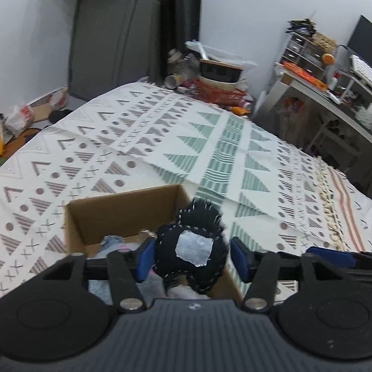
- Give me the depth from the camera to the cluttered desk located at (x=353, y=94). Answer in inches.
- 28.1in
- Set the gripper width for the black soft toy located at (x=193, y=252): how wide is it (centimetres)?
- 4.9cm
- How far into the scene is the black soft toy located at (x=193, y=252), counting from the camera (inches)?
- 5.2in
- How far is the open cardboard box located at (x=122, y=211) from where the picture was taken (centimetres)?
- 26.4cm
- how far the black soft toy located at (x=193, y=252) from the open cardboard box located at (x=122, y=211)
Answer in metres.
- 0.163m
